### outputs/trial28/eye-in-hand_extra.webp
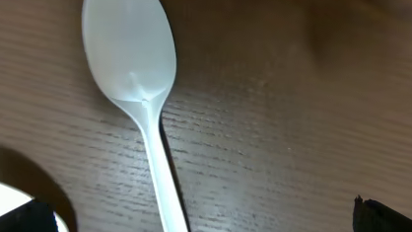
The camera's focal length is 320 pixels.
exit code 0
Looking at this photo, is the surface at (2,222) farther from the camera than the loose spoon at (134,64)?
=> No
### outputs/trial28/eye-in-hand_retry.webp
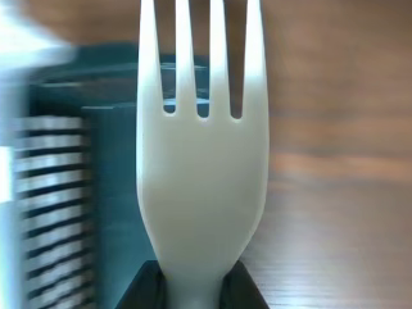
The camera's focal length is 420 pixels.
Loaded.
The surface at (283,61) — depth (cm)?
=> 29 centimetres from the camera.
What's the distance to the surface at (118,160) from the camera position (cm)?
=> Looks like 31 centimetres.
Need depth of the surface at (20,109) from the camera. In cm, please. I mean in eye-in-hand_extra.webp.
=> Estimated at 14 centimetres.
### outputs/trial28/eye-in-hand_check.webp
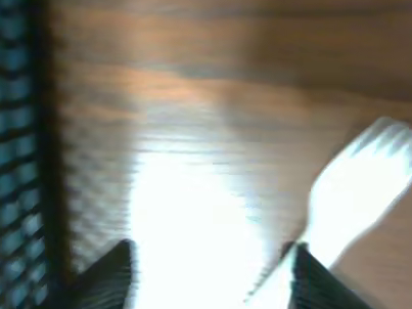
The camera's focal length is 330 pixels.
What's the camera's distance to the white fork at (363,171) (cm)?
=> It's about 15 centimetres away.
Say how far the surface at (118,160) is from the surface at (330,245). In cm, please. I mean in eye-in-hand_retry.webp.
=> Estimated: 16 centimetres.
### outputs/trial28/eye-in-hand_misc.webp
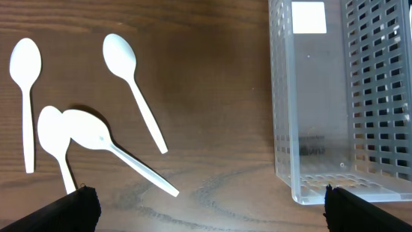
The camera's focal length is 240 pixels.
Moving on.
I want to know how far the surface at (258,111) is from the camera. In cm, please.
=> About 32 centimetres from the camera.
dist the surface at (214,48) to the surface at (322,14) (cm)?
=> Somewhere around 16 centimetres.
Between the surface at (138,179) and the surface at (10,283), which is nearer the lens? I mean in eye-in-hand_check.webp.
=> The surface at (10,283) is the nearer one.
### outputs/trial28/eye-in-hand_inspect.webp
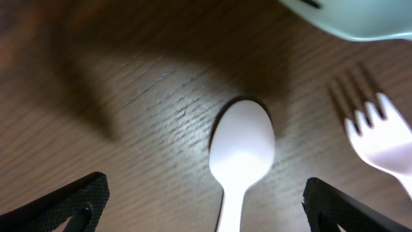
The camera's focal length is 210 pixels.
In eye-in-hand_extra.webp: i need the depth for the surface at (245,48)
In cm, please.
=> I'd say 13 centimetres.
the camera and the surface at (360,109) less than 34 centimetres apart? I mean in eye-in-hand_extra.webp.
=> Yes
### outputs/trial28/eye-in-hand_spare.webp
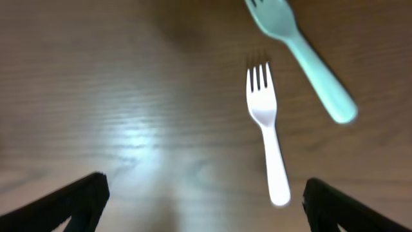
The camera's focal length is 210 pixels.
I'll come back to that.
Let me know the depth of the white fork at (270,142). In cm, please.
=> Its depth is about 20 centimetres.
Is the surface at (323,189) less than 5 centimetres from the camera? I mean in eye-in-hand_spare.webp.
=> No
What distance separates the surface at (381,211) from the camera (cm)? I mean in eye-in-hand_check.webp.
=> I'd say 15 centimetres.
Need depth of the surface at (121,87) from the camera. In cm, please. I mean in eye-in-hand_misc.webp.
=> About 31 centimetres from the camera.
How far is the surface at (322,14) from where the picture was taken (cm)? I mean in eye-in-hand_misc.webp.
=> Maybe 33 centimetres.
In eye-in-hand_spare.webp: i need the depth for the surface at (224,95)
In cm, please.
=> 18 centimetres or so.
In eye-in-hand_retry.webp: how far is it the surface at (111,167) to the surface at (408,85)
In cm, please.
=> About 21 centimetres apart.
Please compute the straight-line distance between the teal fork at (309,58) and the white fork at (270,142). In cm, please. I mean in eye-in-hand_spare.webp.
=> Just about 8 centimetres.
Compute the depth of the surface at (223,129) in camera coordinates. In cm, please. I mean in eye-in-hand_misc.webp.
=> Looks like 31 centimetres.
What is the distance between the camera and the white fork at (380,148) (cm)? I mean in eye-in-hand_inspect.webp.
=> Somewhere near 11 centimetres.
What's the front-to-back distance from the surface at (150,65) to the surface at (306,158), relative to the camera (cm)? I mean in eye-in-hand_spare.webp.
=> The surface at (306,158) sits 4 centimetres further back.
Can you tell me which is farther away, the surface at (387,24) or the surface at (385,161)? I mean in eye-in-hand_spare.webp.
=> The surface at (385,161) is the more distant one.
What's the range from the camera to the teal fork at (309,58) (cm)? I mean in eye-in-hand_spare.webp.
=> Roughly 17 centimetres.
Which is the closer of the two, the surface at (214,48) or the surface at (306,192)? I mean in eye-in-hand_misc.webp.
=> The surface at (306,192) is closer to the camera.
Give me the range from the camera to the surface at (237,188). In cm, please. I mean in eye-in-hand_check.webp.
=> Maybe 16 centimetres.
